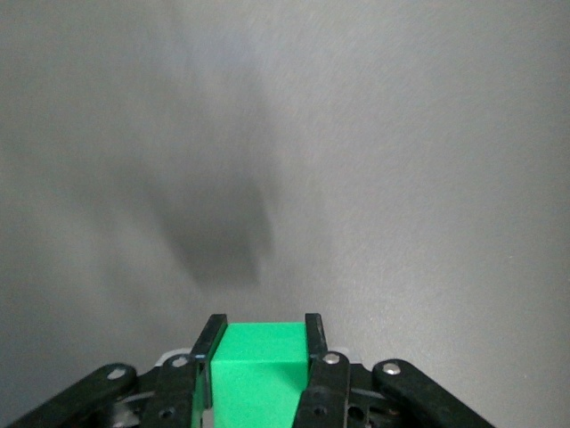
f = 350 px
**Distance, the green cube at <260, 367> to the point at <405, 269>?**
12.7cm

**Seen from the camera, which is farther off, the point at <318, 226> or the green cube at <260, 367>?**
The point at <318, 226>

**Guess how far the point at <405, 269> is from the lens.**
21.3cm

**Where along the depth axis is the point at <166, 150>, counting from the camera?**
18.6cm

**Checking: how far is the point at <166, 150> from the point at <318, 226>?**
9.4cm

